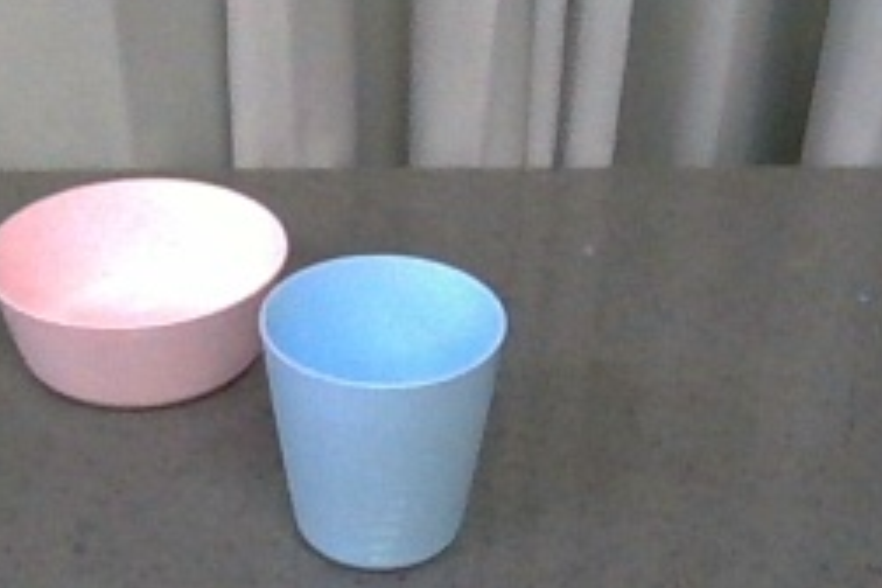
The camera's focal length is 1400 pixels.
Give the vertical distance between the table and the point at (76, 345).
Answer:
3.3 centimeters
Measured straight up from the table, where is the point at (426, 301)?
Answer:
7.1 centimeters
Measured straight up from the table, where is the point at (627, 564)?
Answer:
0.0 centimeters
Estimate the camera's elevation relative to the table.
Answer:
30.6 centimeters
